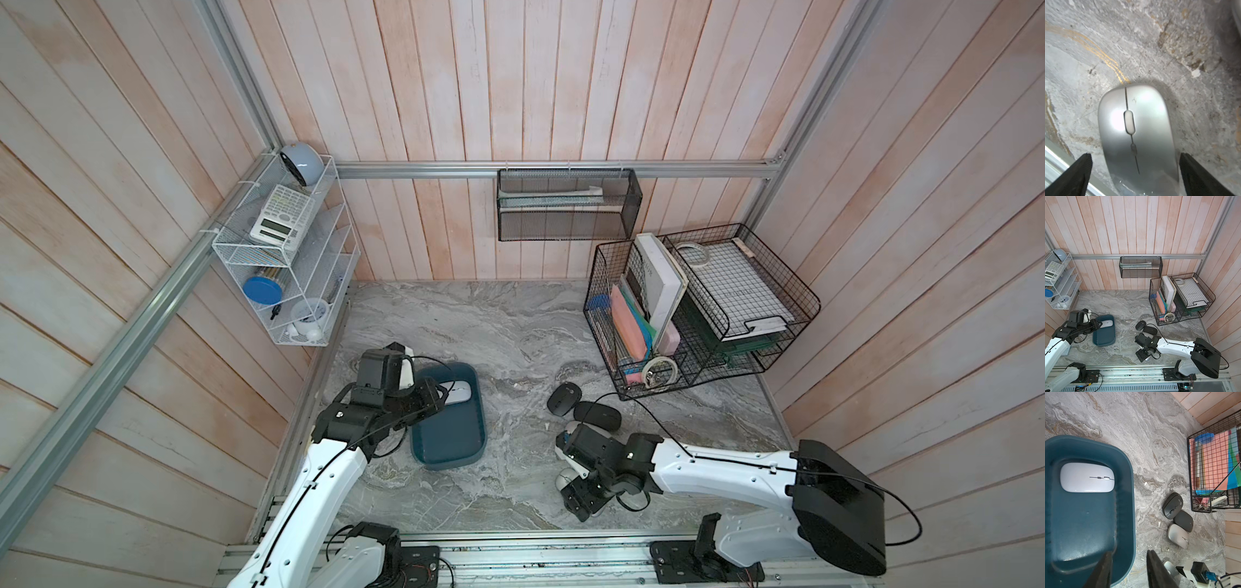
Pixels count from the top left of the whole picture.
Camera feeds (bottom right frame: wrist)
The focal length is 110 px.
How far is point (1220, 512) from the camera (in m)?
0.607
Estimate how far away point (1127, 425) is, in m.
0.316
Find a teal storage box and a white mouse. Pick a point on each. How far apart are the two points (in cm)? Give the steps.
Teal storage box: at (1084, 520), depth ≈ 23.7 cm
White mouse: at (1086, 478), depth ≈ 22.4 cm
Difference across the image ≈ 8.6 cm
Depth difference = 23.7 - 22.4 = 1.3 cm
Distance = sqrt(difference across the image^2 + depth difference^2) = sqrt(8.6^2 + 1.3^2) = 8.7 cm
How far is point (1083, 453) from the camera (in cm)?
22.4
